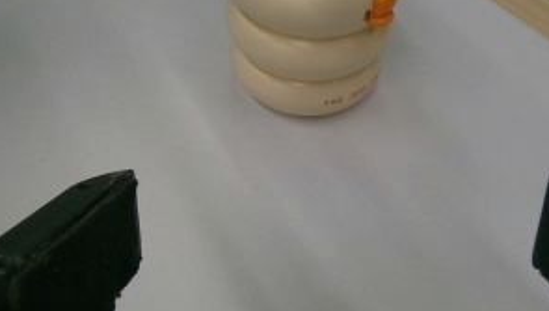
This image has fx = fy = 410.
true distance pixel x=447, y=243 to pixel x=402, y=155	0.061 m.
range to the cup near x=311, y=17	0.200 m.
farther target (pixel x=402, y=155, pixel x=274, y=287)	Pixel x=402, y=155.
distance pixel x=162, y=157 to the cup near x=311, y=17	0.125 m.
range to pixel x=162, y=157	0.255 m.
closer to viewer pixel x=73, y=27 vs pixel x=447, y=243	Pixel x=447, y=243.
